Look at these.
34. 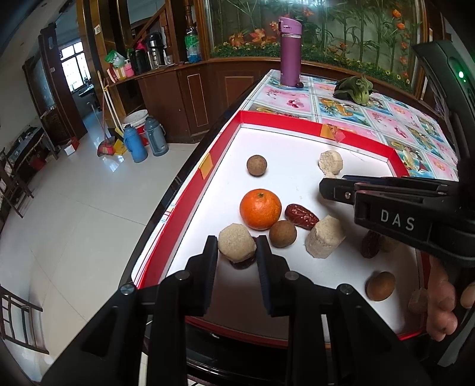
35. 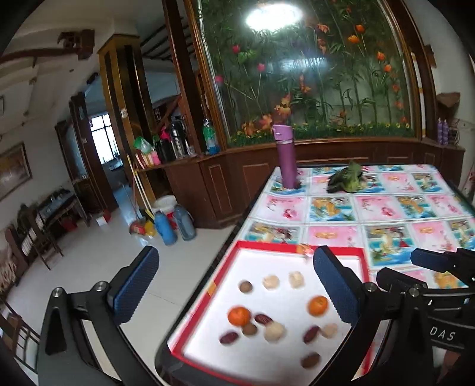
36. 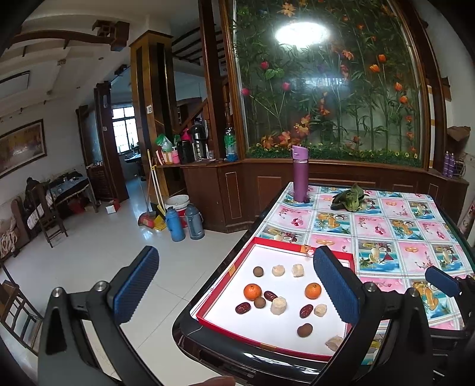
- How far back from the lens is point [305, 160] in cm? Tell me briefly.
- The z-distance from the camera to point [305, 160] is 64.4 cm.
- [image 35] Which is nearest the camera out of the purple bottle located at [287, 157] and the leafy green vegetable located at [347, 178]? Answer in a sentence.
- Checking the purple bottle located at [287, 157] against the leafy green vegetable located at [347, 178], the one with less depth is the leafy green vegetable.
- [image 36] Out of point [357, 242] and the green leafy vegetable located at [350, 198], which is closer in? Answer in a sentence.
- Between point [357, 242] and the green leafy vegetable located at [350, 198], the lens is nearest to point [357, 242].
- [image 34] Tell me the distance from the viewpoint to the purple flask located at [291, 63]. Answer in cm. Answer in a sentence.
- From the look of it, the purple flask located at [291, 63] is 40.7 cm from the camera.
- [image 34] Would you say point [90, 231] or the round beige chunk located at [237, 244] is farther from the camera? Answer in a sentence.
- Between point [90, 231] and the round beige chunk located at [237, 244], the more distant from the lens is point [90, 231].
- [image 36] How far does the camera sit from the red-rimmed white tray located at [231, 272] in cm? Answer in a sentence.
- From where the picture was taken, the red-rimmed white tray located at [231, 272] is about 36.5 cm away.
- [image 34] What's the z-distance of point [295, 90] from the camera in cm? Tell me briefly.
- The camera sees point [295, 90] at a depth of 42.4 cm.
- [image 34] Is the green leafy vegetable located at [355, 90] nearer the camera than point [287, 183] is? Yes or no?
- No.
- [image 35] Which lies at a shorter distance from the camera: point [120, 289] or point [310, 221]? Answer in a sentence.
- Of point [120, 289] and point [310, 221], the camera is closer to point [120, 289].
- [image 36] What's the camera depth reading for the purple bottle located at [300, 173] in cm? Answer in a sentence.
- The distance from the camera to the purple bottle located at [300, 173] is 66.6 cm.
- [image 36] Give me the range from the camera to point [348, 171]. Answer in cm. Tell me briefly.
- Point [348, 171] is at a depth of 126.7 cm.
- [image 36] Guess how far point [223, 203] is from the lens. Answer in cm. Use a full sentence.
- The distance between the camera and point [223, 203] comes out to 176.0 cm.
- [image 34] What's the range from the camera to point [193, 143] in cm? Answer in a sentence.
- From where the picture was taken, point [193, 143] is about 158.8 cm away.
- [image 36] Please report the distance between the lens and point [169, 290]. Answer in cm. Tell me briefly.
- Along the camera's viewing axis, point [169, 290] is 119.0 cm out.
